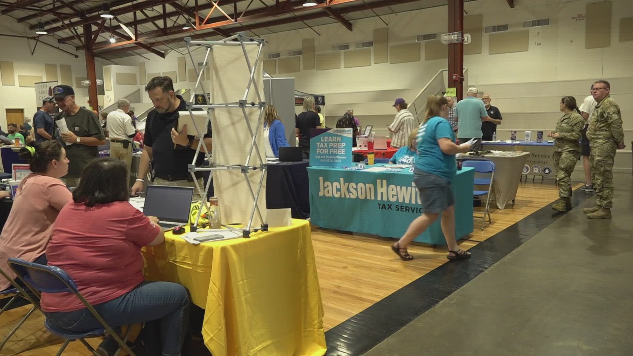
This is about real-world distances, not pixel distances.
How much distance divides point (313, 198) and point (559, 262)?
7.67ft

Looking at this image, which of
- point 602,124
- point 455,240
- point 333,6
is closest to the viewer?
point 455,240

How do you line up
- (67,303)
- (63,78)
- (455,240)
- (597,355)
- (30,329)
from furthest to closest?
(63,78)
(455,240)
(30,329)
(597,355)
(67,303)

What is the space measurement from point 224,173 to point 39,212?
3.17ft

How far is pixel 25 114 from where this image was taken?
18.0 meters

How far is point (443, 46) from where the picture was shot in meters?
12.1

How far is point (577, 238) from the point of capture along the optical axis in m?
4.48

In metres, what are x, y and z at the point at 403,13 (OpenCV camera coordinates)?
(2.31, -4.39, 12.77)

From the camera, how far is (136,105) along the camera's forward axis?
18172 mm

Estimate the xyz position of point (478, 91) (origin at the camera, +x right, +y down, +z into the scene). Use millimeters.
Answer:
(3842, -2060, 11359)

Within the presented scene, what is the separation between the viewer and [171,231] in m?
2.22

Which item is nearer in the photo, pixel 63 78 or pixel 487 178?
pixel 487 178

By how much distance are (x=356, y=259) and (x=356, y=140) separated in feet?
16.3

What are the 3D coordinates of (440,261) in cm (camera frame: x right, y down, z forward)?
(100, 68, 386)

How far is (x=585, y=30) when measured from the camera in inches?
395

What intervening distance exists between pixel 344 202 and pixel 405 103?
292 cm

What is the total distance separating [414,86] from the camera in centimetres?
1277

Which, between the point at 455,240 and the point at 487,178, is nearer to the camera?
the point at 455,240

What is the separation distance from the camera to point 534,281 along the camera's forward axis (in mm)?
3391

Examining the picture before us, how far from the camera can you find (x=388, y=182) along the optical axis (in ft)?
14.2

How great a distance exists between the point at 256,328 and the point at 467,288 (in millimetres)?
1760

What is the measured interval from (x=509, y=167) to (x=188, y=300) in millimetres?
4636
